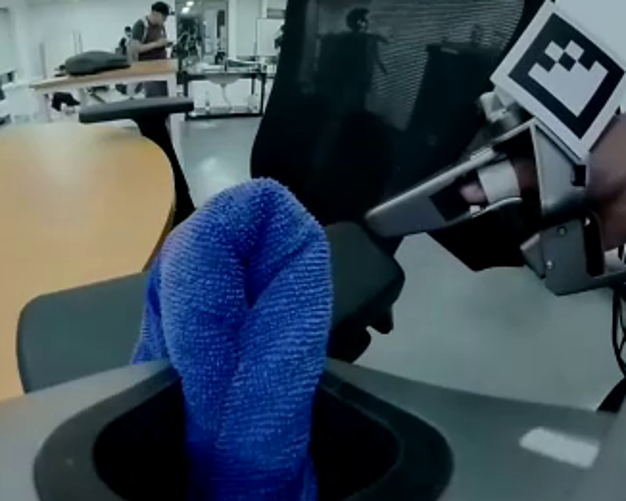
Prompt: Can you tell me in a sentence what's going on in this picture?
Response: A folded blue cloth pokes up in the foreground with a gripper bearing a black-and-white square marker off to the right, in a bright room with a dark office chair, tables and a person standing in the background.

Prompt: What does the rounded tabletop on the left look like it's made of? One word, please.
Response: Wood

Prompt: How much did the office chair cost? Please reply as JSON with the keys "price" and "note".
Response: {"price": null, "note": "The photo doesn't show what the chair cost, so I can't tell."}

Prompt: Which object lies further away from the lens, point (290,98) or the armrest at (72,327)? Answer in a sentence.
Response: Point (290,98) is deeper.

